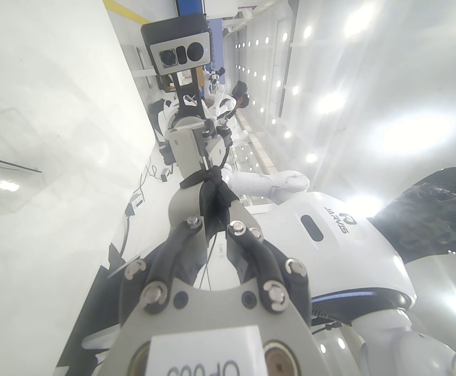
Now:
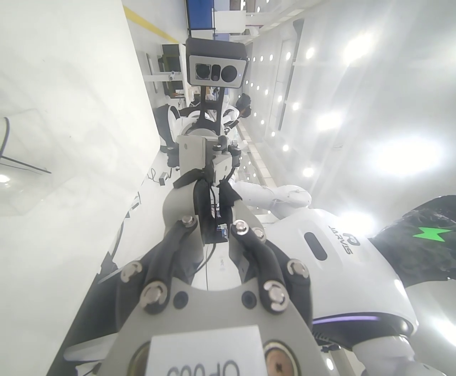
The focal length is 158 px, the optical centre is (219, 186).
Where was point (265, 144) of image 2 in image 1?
[266, 132]
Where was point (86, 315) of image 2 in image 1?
[98, 307]
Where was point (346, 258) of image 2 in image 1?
[342, 237]
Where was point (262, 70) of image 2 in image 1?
[258, 55]
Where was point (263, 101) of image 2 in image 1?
[261, 87]
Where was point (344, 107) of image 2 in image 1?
[346, 87]
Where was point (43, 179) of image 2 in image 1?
[35, 179]
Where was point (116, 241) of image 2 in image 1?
[124, 238]
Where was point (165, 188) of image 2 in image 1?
[168, 185]
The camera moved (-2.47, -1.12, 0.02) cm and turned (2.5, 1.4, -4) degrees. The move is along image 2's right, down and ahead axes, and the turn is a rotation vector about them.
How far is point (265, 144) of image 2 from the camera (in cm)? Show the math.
In image 1: (266, 132)
Lens distortion: small
Without the rotation = (266, 132) rotated by (-2.5, -1.4, 4) degrees = (265, 143)
Parallax in y = 143 − 144 = -1 px, too small to triangulate
Depth by eye ≈ 662.0 cm
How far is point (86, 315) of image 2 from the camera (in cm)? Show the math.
In image 1: (98, 307)
Lens distortion: small
Without the rotation = (98, 307) rotated by (-2.5, -1.4, 4) degrees = (78, 311)
Parallax in x = 78 − 86 = -8 px, too small to triangulate
Depth by eye ≈ 50.3 cm
